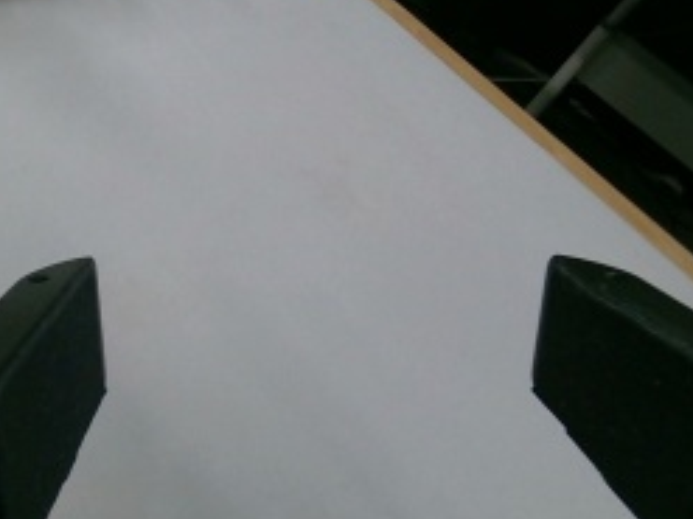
pixel x=161, y=352 observed depth (mm) ... 206
pixel x=9, y=329 observed depth (mm) ... 70
pixel x=618, y=155 observed depth (mm) ... 1966
pixel x=450, y=60 observed depth (mm) ... 471
